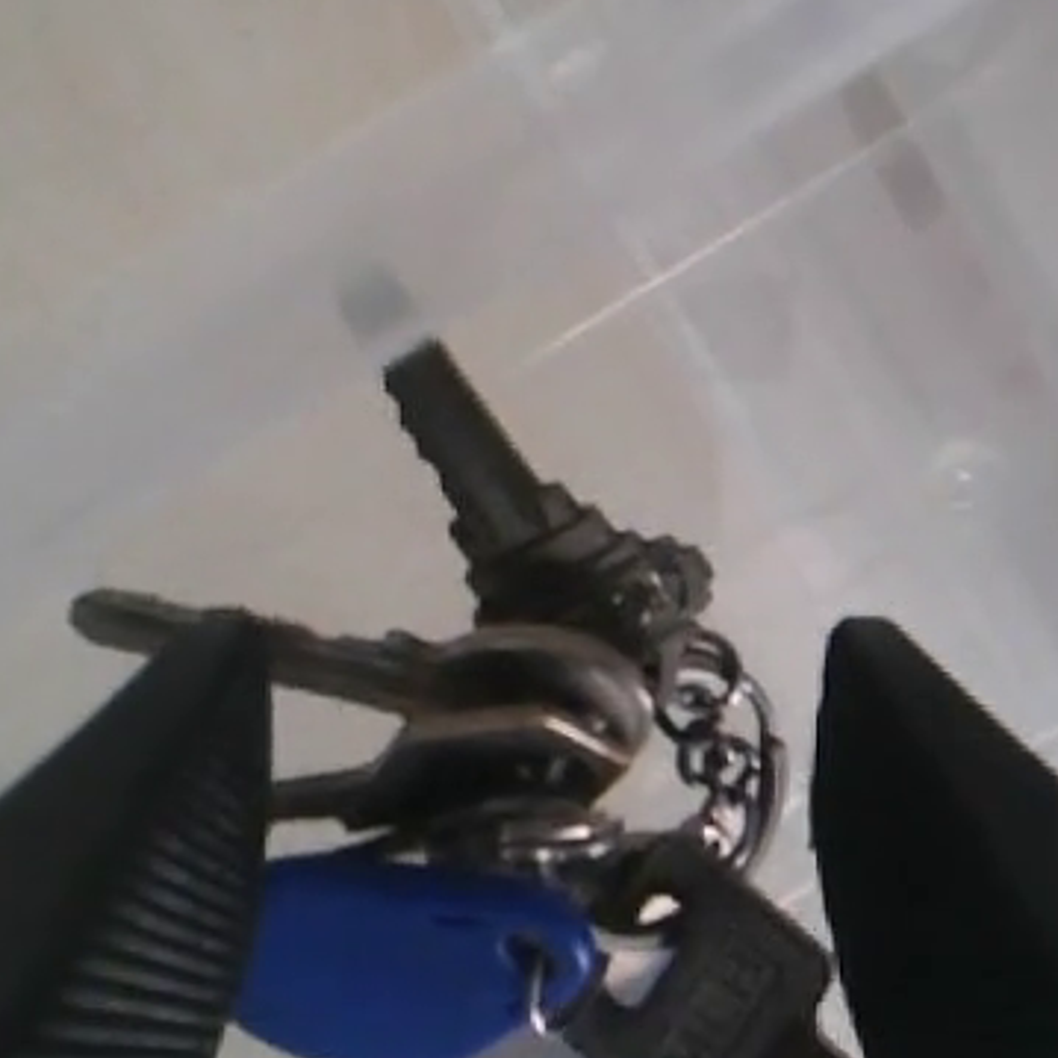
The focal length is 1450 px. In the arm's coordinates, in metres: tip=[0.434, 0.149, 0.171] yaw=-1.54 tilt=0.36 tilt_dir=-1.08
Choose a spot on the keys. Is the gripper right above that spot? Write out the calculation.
Keys: pixel (520, 699)
Where the gripper would land: (508, 640)
Error right in the image ~ 0.001 m
Error up in the image ~ -0.006 m
Image right, in the arm's axes = (cos(yaw), sin(yaw)) = (cos(-1.54), sin(-1.54)) = (0.031, -1.000)
Image up, in the arm's axes = (-sin(yaw), cos(yaw)) = (1.000, 0.031)
Move = error right * image right + error up * image up = 0.001 * (0.031, -1.000) + (-0.006) * (1.000, 0.031) = (-0.006, -0.001) m
New position = tip + move = (0.434, 0.149) + (-0.006, -0.001) = (0.428, 0.148) m
Distance to move = sqrt((-0.006)**2 + (-0.001)**2) = 0.006 m
Lined up (within 0.02 m)? 0.006 < 0.02, so yes
